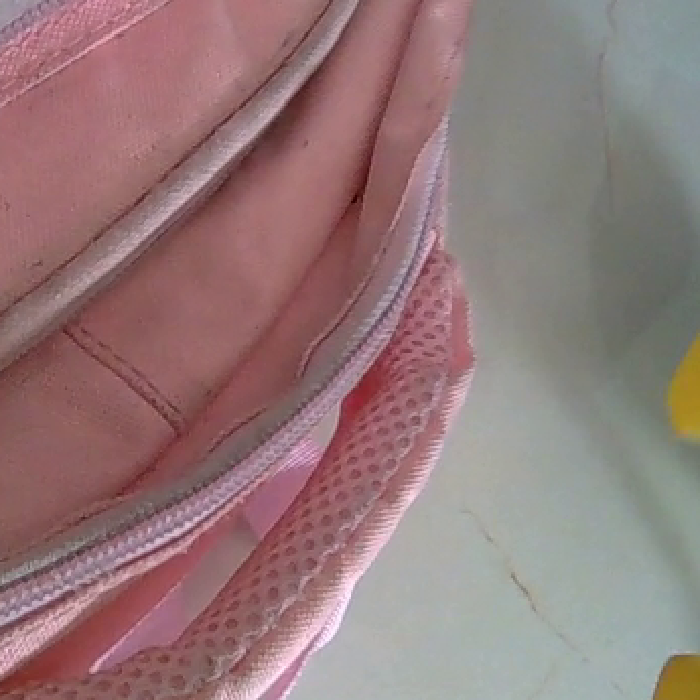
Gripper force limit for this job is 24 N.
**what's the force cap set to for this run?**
The gripper force is capped at 24 N.

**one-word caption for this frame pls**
Bag

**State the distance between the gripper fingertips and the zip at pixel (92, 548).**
34 mm

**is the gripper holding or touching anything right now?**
No, the yellow tips at the right edge aren't visibly touching anything.

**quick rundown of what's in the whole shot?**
A pink fabric bag with pale zips and a mesh-padded strap fills the left side. It's on a pale surface with thin brownish vein or crack lines. Two yellow pieces, probably the gripper's tips, poke in at the right edge.

